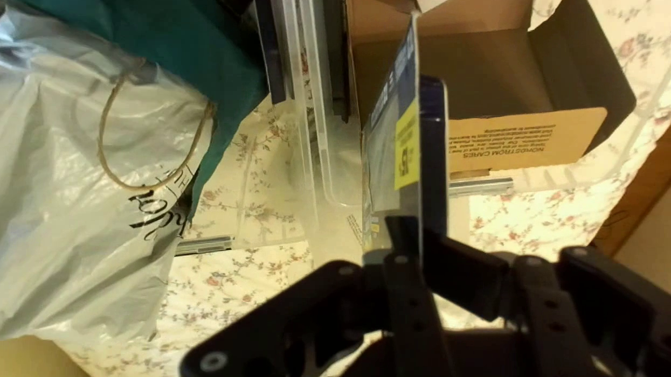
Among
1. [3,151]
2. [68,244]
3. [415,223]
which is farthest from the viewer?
[68,244]

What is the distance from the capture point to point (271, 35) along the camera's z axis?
0.454 metres

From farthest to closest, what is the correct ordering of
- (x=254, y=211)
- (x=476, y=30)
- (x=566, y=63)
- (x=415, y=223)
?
1. (x=254, y=211)
2. (x=476, y=30)
3. (x=566, y=63)
4. (x=415, y=223)

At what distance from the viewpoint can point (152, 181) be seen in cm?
36.0

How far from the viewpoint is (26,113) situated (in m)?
0.289

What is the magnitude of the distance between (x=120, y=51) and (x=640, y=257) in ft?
8.226

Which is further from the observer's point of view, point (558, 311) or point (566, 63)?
point (566, 63)

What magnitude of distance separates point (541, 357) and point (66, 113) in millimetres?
343

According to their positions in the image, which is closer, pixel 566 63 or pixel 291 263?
pixel 566 63

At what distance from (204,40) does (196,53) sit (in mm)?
16

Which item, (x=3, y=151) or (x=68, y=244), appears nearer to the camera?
(x=3, y=151)

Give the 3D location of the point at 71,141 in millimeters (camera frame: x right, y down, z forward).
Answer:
(-204, -36, 309)

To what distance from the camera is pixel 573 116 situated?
1.481 feet

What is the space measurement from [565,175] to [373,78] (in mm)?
563

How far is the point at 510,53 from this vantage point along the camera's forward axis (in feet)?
1.960

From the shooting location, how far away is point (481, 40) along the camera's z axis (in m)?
0.609

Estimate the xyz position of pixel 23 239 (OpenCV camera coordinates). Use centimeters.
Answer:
(-24.7, 4.1, 31.6)

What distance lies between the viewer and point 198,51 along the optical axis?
349 millimetres

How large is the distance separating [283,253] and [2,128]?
724 millimetres

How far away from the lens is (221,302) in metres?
1.072

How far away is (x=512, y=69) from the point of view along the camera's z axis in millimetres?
583

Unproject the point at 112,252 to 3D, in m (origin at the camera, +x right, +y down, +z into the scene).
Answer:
(-0.211, 0.061, 0.377)

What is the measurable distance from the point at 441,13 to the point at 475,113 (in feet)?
0.551
